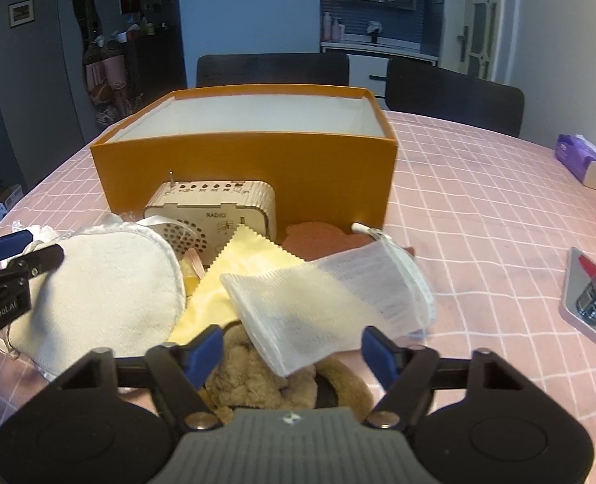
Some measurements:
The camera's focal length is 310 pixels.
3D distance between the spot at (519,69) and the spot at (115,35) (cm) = 320.5
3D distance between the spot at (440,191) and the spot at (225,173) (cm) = 29.6
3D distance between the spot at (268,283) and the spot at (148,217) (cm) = 13.3
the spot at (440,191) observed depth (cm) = 40.1
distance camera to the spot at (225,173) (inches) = 10.3
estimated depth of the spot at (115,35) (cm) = 212.6
